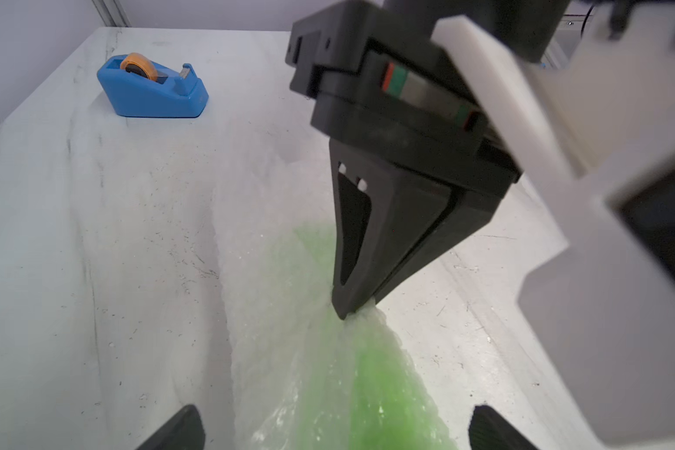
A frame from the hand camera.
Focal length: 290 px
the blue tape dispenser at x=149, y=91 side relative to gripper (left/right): Left
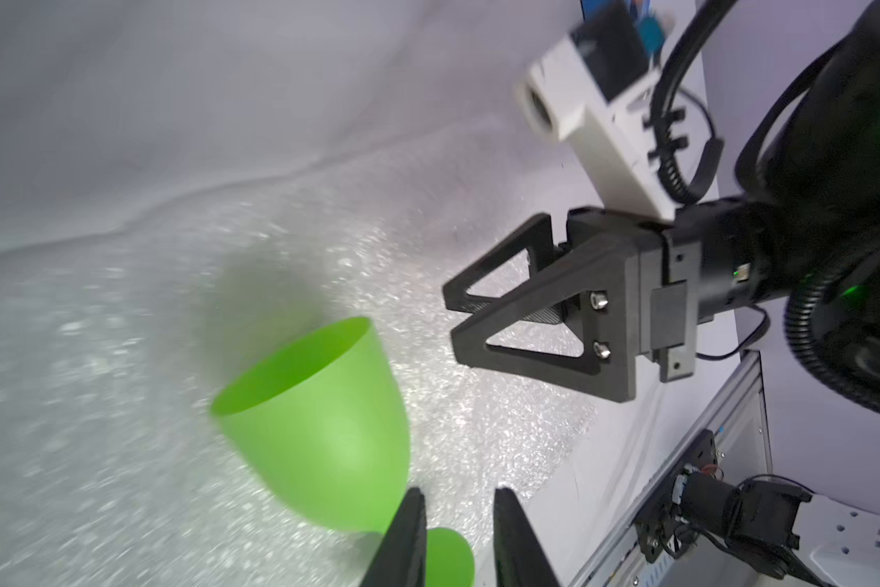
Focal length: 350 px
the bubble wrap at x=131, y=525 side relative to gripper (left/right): Left
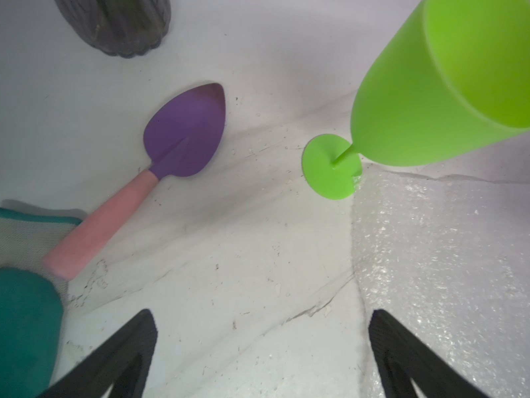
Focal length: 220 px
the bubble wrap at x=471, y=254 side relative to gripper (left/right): Right
